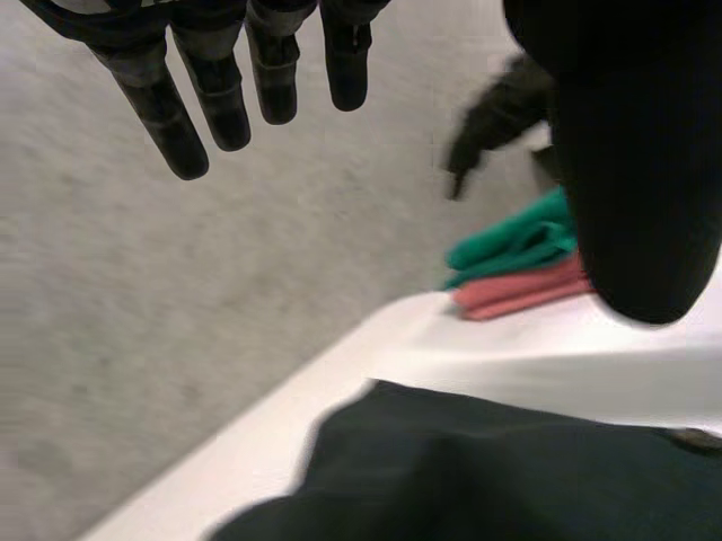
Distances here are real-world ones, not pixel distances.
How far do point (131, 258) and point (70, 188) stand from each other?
115mm

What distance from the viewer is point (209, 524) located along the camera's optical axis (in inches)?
15.80

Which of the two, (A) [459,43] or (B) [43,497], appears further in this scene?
(A) [459,43]

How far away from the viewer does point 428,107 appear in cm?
119.8

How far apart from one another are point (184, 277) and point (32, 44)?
0.360m

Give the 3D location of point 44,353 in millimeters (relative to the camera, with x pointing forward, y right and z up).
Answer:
(521, -377, -94)

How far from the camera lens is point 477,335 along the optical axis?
540 mm

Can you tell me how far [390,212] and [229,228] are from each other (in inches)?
15.95

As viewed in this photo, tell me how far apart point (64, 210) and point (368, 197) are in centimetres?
56.7

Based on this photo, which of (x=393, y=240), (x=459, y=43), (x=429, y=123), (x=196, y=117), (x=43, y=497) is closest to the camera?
(x=43, y=497)

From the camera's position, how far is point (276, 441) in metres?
0.513

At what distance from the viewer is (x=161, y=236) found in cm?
64.3

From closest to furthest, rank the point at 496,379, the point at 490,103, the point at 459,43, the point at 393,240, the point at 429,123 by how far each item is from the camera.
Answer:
the point at 490,103 → the point at 496,379 → the point at 393,240 → the point at 429,123 → the point at 459,43

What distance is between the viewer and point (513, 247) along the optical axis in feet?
1.763

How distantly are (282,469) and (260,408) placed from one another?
0.229 metres

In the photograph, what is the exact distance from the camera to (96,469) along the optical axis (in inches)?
20.99

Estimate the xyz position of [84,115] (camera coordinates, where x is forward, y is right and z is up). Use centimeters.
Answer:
(60.3, -38.2, 21.8)

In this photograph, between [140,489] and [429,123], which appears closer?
[140,489]

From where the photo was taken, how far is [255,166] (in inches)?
30.71

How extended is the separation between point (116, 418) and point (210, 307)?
0.635ft

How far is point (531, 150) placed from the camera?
1.618 m

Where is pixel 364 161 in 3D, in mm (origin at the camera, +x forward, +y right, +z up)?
(979, 6, 249)

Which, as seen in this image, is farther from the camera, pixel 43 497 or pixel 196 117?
pixel 196 117
